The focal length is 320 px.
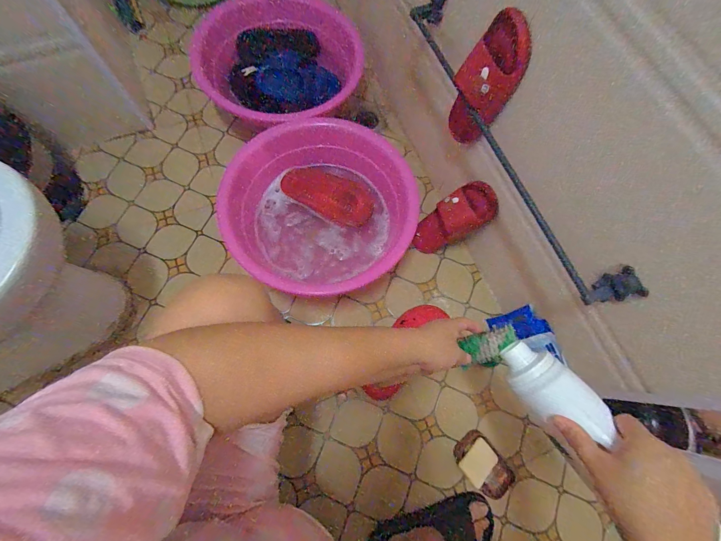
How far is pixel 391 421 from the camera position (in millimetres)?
723

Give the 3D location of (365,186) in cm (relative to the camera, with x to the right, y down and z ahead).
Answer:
(1.5, -22.7, 85.7)

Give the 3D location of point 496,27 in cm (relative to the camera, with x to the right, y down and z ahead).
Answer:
(21.3, -37.9, 49.3)

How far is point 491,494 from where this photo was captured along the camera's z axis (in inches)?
26.24

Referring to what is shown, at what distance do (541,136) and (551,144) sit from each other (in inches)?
0.93

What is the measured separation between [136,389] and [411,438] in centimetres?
63.6

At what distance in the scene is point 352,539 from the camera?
632 mm

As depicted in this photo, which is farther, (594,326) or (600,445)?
(594,326)

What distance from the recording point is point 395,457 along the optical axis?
69.9 cm

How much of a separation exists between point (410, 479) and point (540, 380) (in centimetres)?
46.0

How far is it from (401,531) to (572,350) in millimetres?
501

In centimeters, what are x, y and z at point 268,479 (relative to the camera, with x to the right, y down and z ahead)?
(-11.8, 26.9, 40.6)

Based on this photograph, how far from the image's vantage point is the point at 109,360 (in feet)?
0.756

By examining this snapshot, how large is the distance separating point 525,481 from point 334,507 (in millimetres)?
413

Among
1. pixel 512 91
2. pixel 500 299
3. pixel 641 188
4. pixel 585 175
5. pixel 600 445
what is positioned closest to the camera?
pixel 600 445

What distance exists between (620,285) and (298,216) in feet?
2.252

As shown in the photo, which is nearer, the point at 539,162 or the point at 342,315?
the point at 539,162

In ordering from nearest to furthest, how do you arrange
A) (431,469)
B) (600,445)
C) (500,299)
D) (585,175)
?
(600,445), (585,175), (431,469), (500,299)

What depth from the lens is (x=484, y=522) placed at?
25.49 inches

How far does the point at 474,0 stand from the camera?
1.893 feet

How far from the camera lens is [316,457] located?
0.681 meters

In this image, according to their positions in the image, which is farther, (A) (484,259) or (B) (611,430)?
(A) (484,259)

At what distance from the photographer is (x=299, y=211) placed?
2.776 feet
